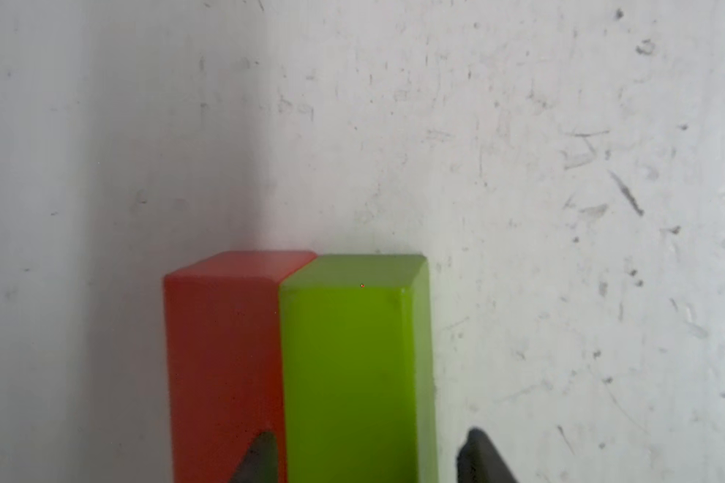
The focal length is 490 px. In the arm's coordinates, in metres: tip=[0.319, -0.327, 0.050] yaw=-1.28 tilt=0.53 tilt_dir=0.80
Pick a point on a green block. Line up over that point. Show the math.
Green block: pixel (358, 358)
Going straight down, the gripper lands at: (378, 428)
Gap right in the picture ≈ -0.005 m
Gap up in the picture ≈ 0.013 m
Picture right, in the arm's axes = (cos(yaw), sin(yaw)) = (cos(-1.28), sin(-1.28)) = (0.287, -0.958)
Picture up, in the arm's axes = (-sin(yaw), cos(yaw)) = (0.958, 0.287)
Move = gap right × picture right + gap up × picture up = -0.005 × (0.287, -0.958) + 0.013 × (0.958, 0.287) = (0.011, 0.009) m
New position = tip + move = (0.319, -0.327) + (0.011, 0.009) = (0.330, -0.318) m
Distance to move = √(0.011² + 0.009²) = 0.014 m
Lined up before moving (within 0.02 m)? 0.014 < 0.02, so yes
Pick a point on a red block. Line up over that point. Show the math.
Red block: pixel (221, 294)
Going straight down, the gripper lands at: (378, 428)
Gap right in the picture ≈ -0.037 m
Gap up in the picture ≈ 0.024 m
Picture right, in the arm's axes = (cos(yaw), sin(yaw)) = (cos(-1.28), sin(-1.28)) = (0.287, -0.958)
Picture up, in the arm's axes = (-sin(yaw), cos(yaw)) = (0.958, 0.287)
Move = gap right × picture right + gap up × picture up = -0.037 × (0.287, -0.958) + 0.024 × (0.958, 0.287) = (0.012, 0.042) m
New position = tip + move = (0.319, -0.327) + (0.012, 0.042) = (0.331, -0.285) m
Distance to move = √(0.012² + 0.042²) = 0.044 m
Lined up before moving (within 0.02 m)? 0.044 ≥ 0.02, so no
